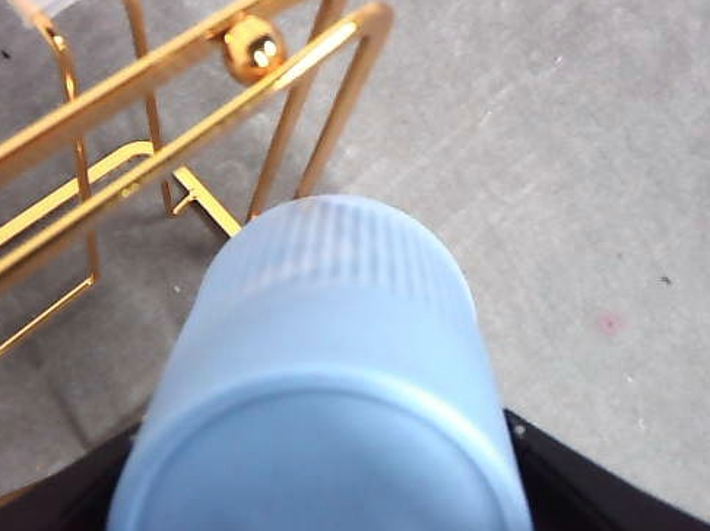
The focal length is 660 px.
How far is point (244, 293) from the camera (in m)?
0.106
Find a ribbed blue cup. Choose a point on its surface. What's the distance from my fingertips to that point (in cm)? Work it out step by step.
Where the fingertips would meet: at (327, 435), depth ~ 13.3 cm
Ribbed blue cup: at (319, 496), depth ~ 8.3 cm
Forward = object depth - fingertip depth = 8.3 - 13.3 = -5.0 cm
Right of the fingertips ~ -0.1 cm
Down from the fingertips ~ -0.2 cm
Distance = sqrt(forward**2 + right**2 + down**2) = sqrt((-5.0)**2 + (-0.1)**2 + (-0.2)**2) = 5.0 cm
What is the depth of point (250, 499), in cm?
8.4
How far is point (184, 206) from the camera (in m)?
0.272
